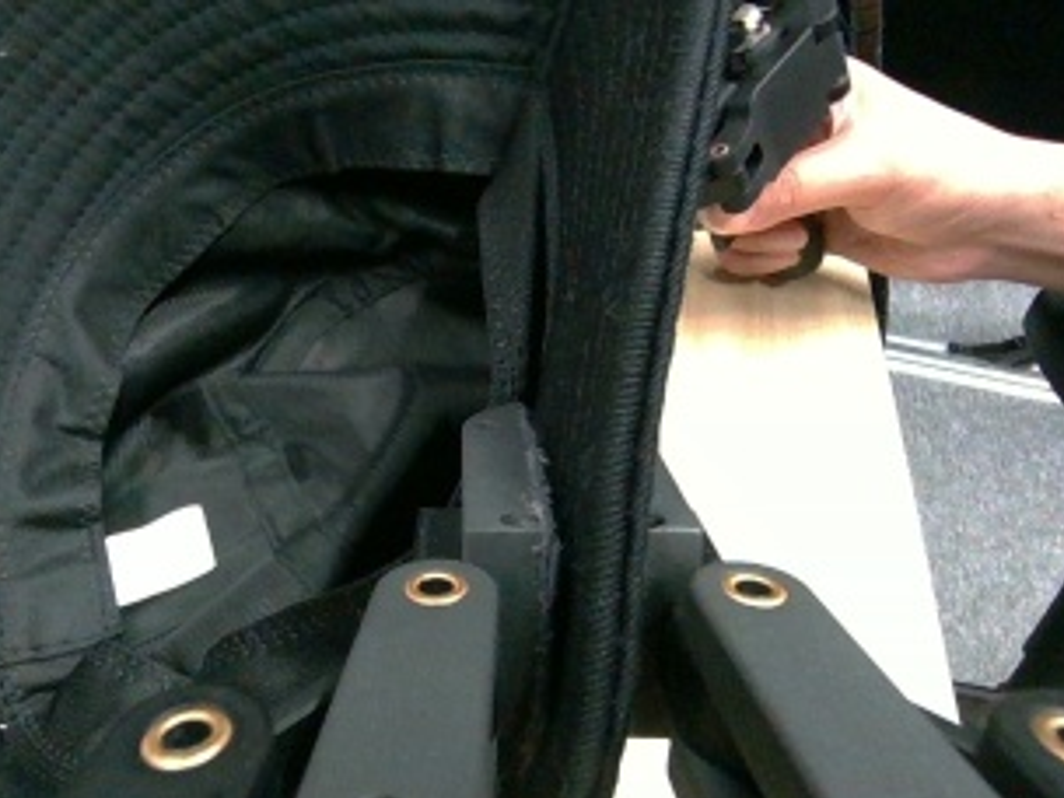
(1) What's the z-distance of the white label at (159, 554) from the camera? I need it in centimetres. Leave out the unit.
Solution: 22.6
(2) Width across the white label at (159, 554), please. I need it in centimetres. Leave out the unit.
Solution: 2.8
